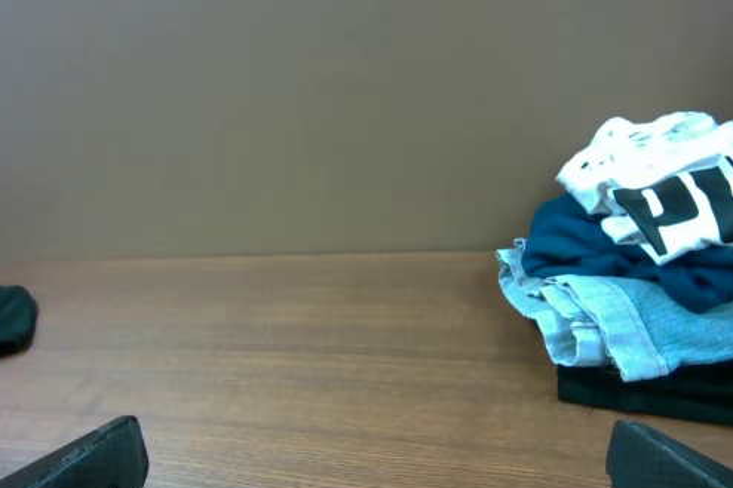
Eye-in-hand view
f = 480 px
Sideways move to line up with the blue garment at [720, 273], please. Spell it out. right twenty-four centimetres
From the tips of the fingers, how far forward along the approach axis is the blue garment at [720, 273]? Spell it out. twenty-four centimetres
